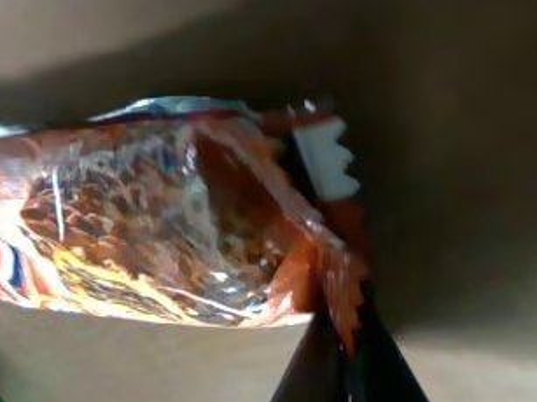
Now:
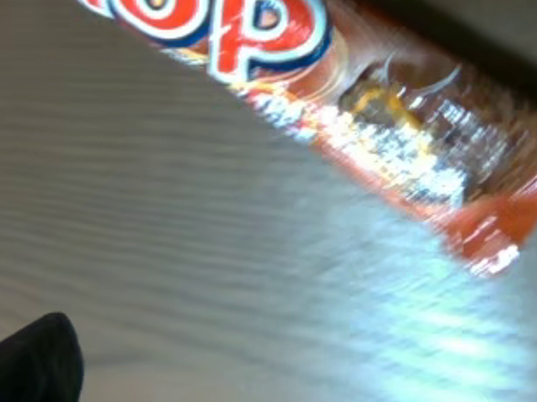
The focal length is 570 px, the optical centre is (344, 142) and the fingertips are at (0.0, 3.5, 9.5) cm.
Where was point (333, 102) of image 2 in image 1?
[62, 286]
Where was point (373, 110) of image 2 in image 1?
[85, 276]
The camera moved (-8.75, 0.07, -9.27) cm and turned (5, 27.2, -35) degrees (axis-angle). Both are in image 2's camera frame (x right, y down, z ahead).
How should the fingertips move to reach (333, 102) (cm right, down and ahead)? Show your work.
Same point in image 1: (62, 286)
Lens distortion: small
With the camera's turn undone = (62, 286) rotated by (-5, -27.2, 35) degrees = (-501, 21)
Disparity in x = -501 - 333 = -834 px
Pixels from centre = -501 - 344 = -845 px
Depth = (focal length · move right - pixels from centre · move ahead) / disparity = (570 · (-8.75) - (-845) · (-9.27)) / (-834) = (-4987.5 - 7833.15) / (-834) = -12820.65 / (-834) = 15.4 cm
Right of the camera = (x - centre x) · depth / focal length = (333 - 344) · 15.4 / 570 = -0.3 cm
Down from the camera = (y - centre y) · depth / focal length = (102 - 142) · 15.4 / 570 = -1.1 cm
From the fingertips = (right, down, depth) - fingertips = (-0.3, -1.1, 15.4) - (0.0, 3.5, 9.5) = (-0.3, -4.6, 5.9) cm
Would the fingertips close on that exact spot? no
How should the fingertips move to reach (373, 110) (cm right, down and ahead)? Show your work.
Same point in image 1: (85, 276)
Lens distortion: small
With the camera's turn undone = (85, 276) rotated by (-5, -27.2, 35) degrees = (-442, 33)
Disparity in x = -442 - 373 = -815 px
Pixels from centre = -442 - 344 = -786 px
Depth = (focal length · move right - pixels from centre · move ahead) / disparity = (570 · (-8.75) - (-786) · (-9.27)) / (-815) = (-4987.5 - 7286.22) / (-815) = -12273.72 / (-815) = 15.1 cm
Right of the camera = (x - centre x) · depth / focal length = (373 - 344) · 15.1 / 570 = 0.8 cm
Down from the camera = (y - centre y) · depth / focal length = (110 - 142) · 15.1 / 570 = -0.8 cm
From the fingertips = (right, down, depth) - fingertips = (0.8, -0.8, 15.1) - (0.0, 3.5, 9.5) = (0.8, -4.3, 5.6) cm
Would the fingertips close on that exact spot? no
